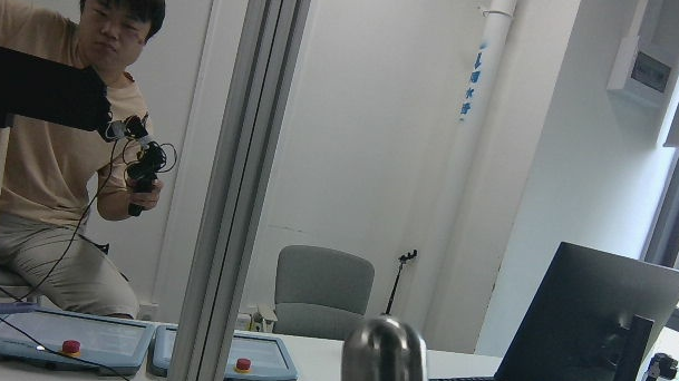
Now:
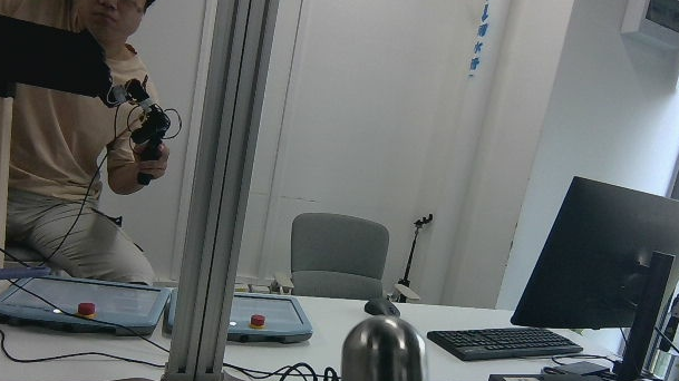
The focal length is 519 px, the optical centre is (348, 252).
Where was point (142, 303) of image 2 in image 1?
[127, 340]
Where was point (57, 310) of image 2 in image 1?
[41, 346]
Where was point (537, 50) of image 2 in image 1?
[527, 101]
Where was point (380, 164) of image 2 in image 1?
[368, 199]
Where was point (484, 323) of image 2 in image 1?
[465, 370]
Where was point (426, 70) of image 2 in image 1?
[418, 111]
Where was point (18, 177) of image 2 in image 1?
[5, 198]
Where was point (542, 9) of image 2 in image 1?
[533, 62]
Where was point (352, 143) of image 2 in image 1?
[342, 177]
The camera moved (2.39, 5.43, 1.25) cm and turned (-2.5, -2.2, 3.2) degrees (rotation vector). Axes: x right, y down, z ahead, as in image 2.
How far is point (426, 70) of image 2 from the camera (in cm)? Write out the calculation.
In image 1: (418, 111)
Lens distortion: small
Corrected for the turn = (418, 111) rotated by (2.5, 2.2, -3.2) degrees = (431, 81)
Parallax in y = 81 - 70 = 11 px
Pixels from centre = 81 - 252 = -171 px
Depth = (focal length × move down - pixels from centre × move ahead) / parallax = (519 × 5.43 - (-171) × 1.25) / 11 = (2818.17 - (-213.75)) / 11 = 3031.92 / 11 = 275.6 cm
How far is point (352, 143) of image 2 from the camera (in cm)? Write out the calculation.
In image 1: (342, 177)
Lens distortion: small
Corrected for the turn = (342, 177) rotated by (2.5, 2.2, -3.2) degrees = (357, 154)
Parallax in y = 154 - 143 = 11 px
Pixels from centre = 154 - 252 = -98 px
Depth = (focal length × move down - pixels from centre × move ahead) / parallax = (519 × 5.43 - (-98) × 1.25) / 11 = (2818.17 - (-122.5)) / 11 = 2940.67 / 11 = 267.3 cm
